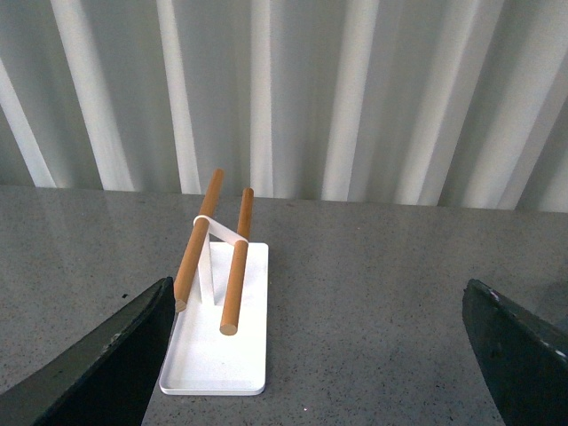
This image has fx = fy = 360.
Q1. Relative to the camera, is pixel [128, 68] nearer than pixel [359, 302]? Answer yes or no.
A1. No.

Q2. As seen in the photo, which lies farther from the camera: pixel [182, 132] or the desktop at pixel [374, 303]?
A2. Pixel [182, 132] is further.

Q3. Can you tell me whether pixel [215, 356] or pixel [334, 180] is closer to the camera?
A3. I'd say pixel [215, 356].

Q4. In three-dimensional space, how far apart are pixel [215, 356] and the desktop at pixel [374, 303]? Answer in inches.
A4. Close to 8.5 in.

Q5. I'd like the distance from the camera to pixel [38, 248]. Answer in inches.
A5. Roughly 21.1 in.

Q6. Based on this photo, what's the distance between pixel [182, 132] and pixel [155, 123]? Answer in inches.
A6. That's roughly 2.8 in.

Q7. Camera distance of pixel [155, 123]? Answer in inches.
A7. 26.0 in.

